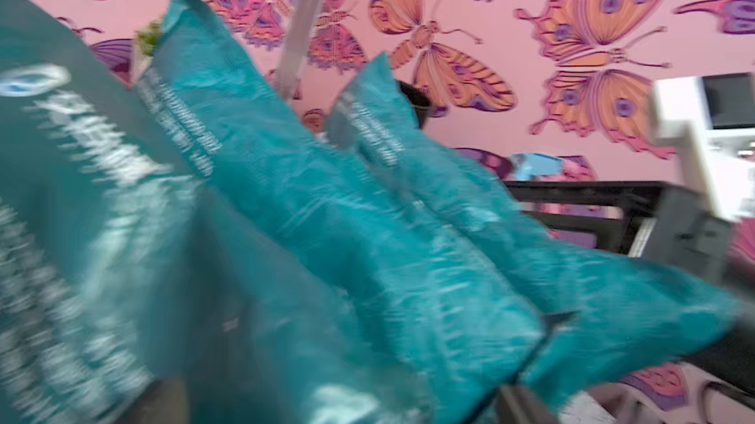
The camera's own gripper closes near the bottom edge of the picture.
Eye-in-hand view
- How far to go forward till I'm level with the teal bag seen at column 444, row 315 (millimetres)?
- 34 mm
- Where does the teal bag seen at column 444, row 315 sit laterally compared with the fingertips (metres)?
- 0.029 m to the right
